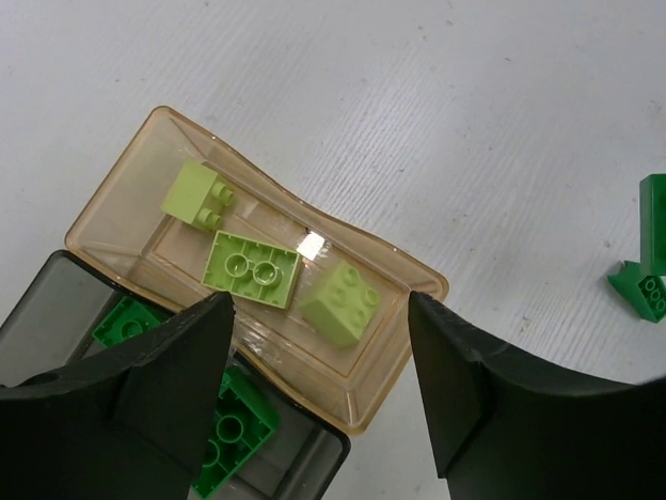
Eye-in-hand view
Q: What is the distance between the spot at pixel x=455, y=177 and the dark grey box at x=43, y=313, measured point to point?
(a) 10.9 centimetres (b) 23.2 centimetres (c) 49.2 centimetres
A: (b) 23.2 centimetres
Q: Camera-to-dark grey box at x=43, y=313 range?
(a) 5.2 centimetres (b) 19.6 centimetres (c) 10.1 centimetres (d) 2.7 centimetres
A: (b) 19.6 centimetres
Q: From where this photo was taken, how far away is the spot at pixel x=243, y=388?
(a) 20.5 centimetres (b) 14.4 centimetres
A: (a) 20.5 centimetres
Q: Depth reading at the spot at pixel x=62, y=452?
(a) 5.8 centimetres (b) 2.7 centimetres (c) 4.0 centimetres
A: (a) 5.8 centimetres
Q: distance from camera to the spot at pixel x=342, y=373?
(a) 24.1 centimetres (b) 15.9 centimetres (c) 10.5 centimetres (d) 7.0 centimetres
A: (a) 24.1 centimetres
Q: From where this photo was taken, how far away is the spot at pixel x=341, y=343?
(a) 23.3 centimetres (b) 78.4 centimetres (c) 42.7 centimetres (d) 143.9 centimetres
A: (a) 23.3 centimetres
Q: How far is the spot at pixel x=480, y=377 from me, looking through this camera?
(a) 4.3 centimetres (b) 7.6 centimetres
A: (b) 7.6 centimetres
